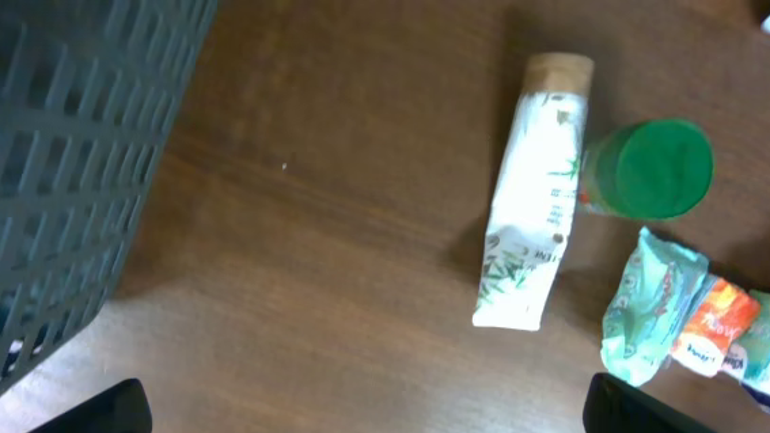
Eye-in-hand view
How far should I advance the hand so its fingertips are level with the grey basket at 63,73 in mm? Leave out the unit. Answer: 111
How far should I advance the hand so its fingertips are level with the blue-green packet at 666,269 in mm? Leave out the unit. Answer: 226
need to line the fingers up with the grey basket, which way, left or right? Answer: left
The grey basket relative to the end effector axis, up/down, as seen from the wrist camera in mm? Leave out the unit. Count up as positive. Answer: 57
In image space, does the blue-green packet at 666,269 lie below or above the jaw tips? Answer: above
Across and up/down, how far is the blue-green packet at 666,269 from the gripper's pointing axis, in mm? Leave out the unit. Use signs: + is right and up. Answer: 229, -94
